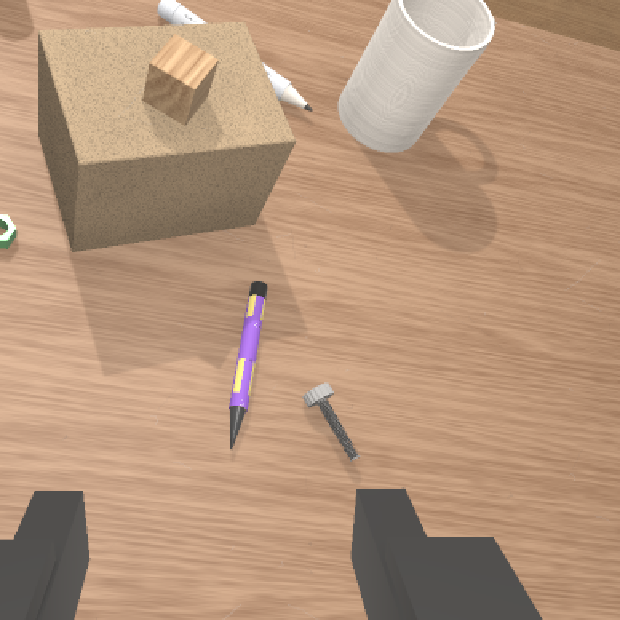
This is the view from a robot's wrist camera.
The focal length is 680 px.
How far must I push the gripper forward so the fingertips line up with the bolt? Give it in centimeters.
24.2 cm

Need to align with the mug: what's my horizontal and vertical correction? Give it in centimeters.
right by 13.7 cm / up by 11.1 cm

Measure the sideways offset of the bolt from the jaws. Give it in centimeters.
right by 7.1 cm

